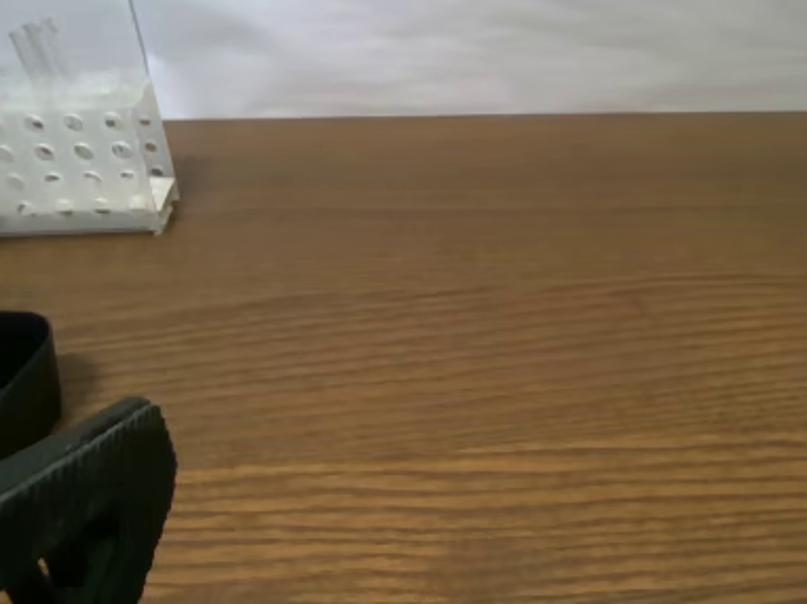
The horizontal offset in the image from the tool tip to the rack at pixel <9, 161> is 30.8 centimetres to the left.
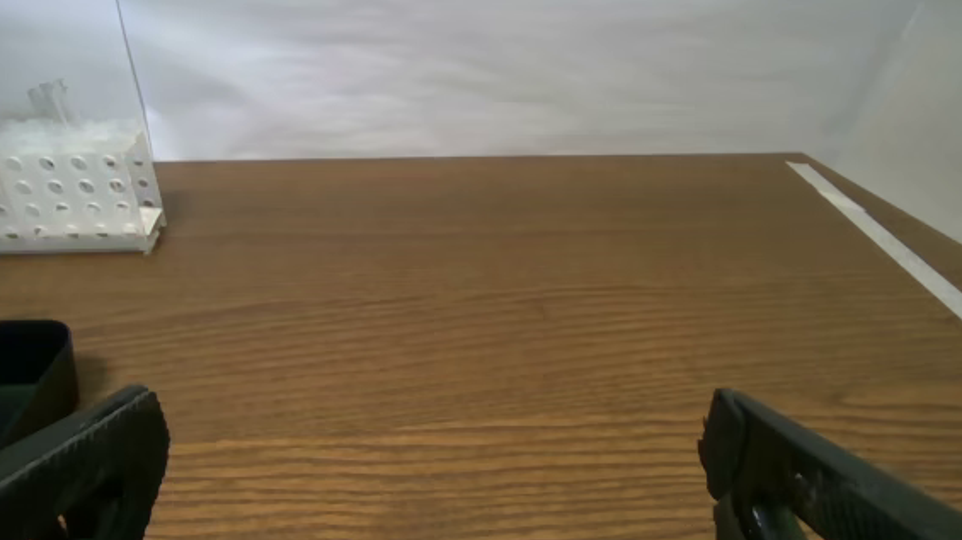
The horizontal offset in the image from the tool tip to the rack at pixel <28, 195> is 31.2 centimetres to the left.
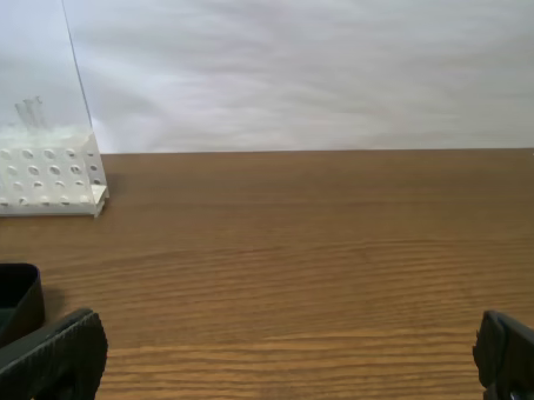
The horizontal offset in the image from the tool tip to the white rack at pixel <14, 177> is 30.9 centimetres to the left.
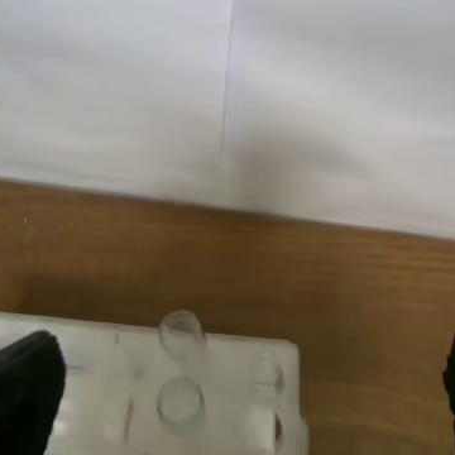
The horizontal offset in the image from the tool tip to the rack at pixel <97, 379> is 7.1 centimetres to the left.
